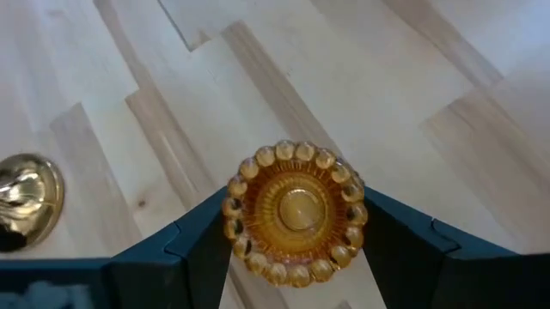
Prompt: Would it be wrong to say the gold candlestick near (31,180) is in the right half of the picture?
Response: yes

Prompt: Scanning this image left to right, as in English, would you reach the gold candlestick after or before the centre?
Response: before

